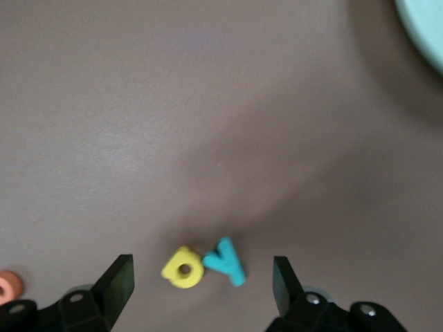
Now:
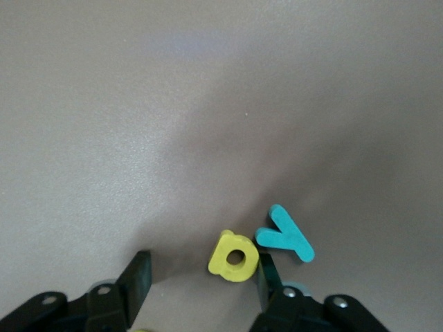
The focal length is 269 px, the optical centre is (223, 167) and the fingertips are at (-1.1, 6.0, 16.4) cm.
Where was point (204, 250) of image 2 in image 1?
[162, 258]
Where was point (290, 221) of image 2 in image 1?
[232, 252]
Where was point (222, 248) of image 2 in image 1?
[176, 260]
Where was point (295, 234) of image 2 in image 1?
[233, 263]
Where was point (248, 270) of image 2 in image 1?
[192, 281]
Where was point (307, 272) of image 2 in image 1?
[234, 293]
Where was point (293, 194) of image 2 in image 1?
[241, 232]
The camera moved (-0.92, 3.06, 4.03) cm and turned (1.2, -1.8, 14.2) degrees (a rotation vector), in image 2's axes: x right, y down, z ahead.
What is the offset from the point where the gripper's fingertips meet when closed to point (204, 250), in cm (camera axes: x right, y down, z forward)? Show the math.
Same point in image 1: (162, 258)
Lens distortion: small
With the camera's turn undone = (162, 258) rotated by (-1.2, 1.8, -14.2) degrees = (195, 275)
Shift in y = 275 − 250 = 25 px
Pixels from centre = 275 − 167 = 108 px
Depth = (focal length × move down − pixels from centre × move ahead) ÷ shift = (269 × 3.06 − 108 × 4.03) ÷ 25 = (823.14 − 435.24) ÷ 25 = 387.9 ÷ 25 = 15.5 cm
Right of the camera = (x − centre x) × depth ÷ focal length = (204 − 223) × 15.5 ÷ 269 = -1.1 cm
Down from the camera = (y − centre y) × depth ÷ focal length = (250 − 167) × 15.5 ÷ 269 = 4.8 cm
From the fingertips = (right, down, depth) − fingertips = (-1.1, 4.8, 15.5) − (-1.1, 6.0, 16.4) = (0.0, -1.2, -0.9) cm
Between the fingers? maybe
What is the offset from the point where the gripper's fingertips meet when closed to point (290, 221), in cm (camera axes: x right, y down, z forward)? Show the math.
Same point in image 1: (232, 252)
Lens distortion: small
With the camera's turn undone = (232, 252) rotated by (-1.2, 1.8, -14.2) degrees = (262, 253)
Shift in y = 253 − 221 = 32 px
Pixels from centre = 253 − 167 = 86 px
Depth = (focal length × move down − pixels from centre × move ahead) ÷ shift = (269 × 3.06 − 86 × 4.03) ÷ 32 = (823.14 − 346.58) ÷ 32 = 476.56 ÷ 32 = 14.9 cm
Right of the camera = (x − centre x) × depth ÷ focal length = (290 − 223) × 14.9 ÷ 269 = 3.7 cm
Down from the camera = (y − centre y) × depth ÷ focal length = (221 − 167) × 14.9 ÷ 269 = 3.0 cm
From the fingertips = (right, down, depth) − fingertips = (3.7, 3.0, 14.9) − (-1.1, 6.0, 16.4) = (4.8, -3.0, -1.5) cm
Between the fingers? no
